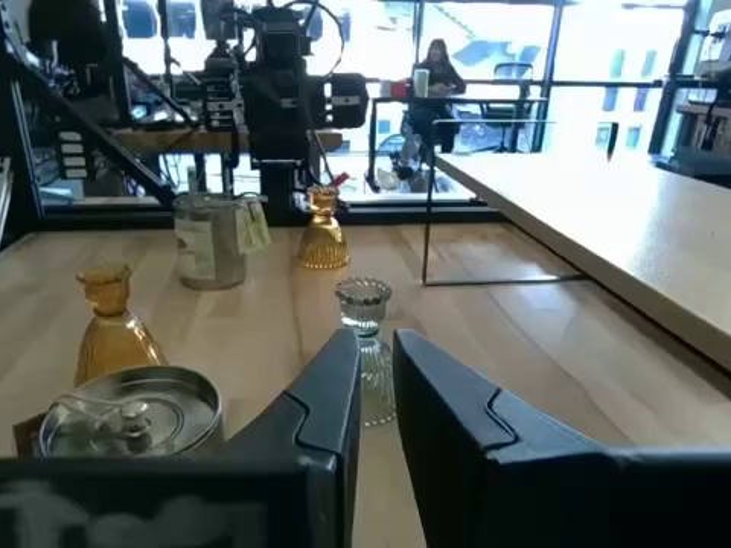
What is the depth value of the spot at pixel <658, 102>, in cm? Somewhere near 353.8cm.
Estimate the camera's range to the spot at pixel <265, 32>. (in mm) I'd say 557mm.
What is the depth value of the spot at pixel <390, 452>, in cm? The depth is 32.5cm.
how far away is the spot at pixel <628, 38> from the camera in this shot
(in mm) About 3393mm from the camera.
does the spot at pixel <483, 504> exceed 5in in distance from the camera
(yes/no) No.
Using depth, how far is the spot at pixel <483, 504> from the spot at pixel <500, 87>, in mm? It's about 3740mm.
